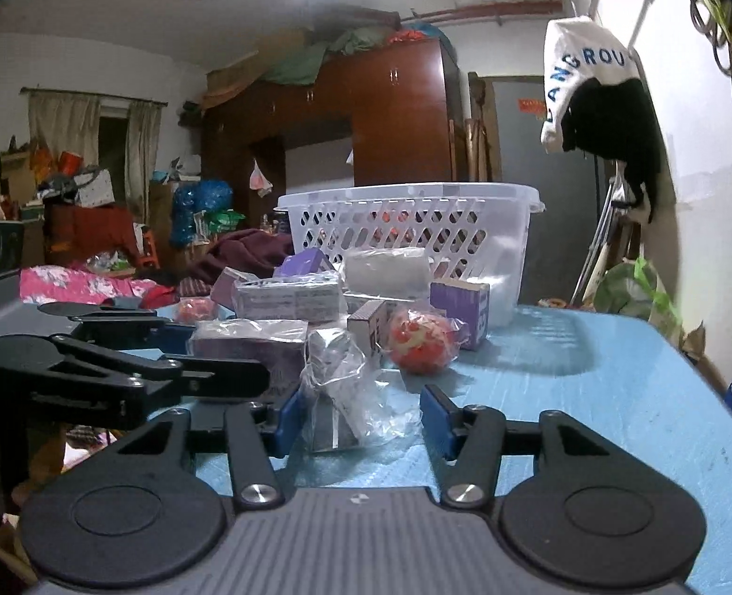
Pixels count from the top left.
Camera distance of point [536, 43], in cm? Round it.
about 218cm

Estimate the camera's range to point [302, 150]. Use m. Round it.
about 3.33m

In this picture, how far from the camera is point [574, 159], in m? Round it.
about 2.17m

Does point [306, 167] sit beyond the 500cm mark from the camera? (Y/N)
N

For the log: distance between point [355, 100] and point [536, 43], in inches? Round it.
about 67in

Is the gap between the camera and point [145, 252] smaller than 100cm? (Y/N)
N

